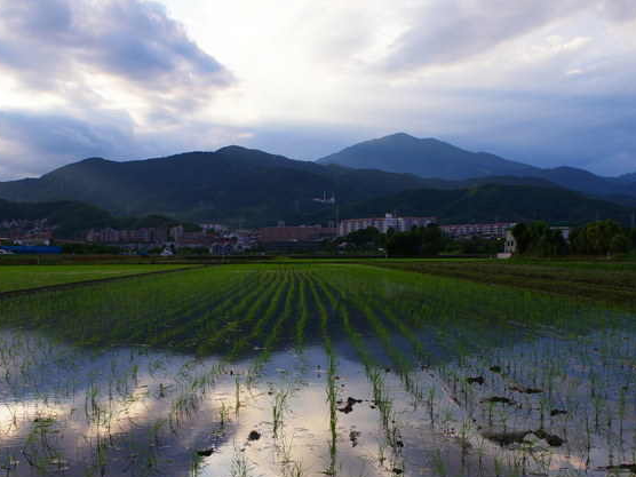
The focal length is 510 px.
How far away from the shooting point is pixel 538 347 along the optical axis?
31.1 feet

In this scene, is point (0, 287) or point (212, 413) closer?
point (212, 413)

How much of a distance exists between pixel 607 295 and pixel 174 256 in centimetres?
6186

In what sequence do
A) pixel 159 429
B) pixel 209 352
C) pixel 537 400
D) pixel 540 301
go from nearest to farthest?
pixel 159 429 → pixel 537 400 → pixel 209 352 → pixel 540 301

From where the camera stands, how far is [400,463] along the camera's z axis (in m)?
4.19

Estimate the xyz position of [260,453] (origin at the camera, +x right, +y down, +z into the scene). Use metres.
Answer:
(-0.51, 1.86, 4.25)

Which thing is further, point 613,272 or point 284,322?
point 613,272

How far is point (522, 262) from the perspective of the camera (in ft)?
162

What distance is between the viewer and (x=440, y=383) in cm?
672

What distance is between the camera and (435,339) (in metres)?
10.1

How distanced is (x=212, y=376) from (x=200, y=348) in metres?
2.01

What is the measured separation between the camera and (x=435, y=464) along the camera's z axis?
419 centimetres

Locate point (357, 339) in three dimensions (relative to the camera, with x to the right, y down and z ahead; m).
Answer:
(0.68, 1.98, 9.94)

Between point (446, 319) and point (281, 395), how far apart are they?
25.1 ft

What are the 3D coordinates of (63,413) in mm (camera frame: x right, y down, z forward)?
(-2711, 1874, 4967)

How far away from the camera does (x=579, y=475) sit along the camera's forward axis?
13.7 feet

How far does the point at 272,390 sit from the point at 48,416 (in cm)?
260

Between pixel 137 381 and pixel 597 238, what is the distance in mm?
58915

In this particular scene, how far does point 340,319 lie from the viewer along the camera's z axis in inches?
493

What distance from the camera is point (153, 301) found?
15805 mm

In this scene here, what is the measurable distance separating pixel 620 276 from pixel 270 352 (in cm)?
2138

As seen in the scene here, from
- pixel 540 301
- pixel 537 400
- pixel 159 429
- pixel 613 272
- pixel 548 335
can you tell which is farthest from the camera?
pixel 613 272

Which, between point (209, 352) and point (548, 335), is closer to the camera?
point (209, 352)
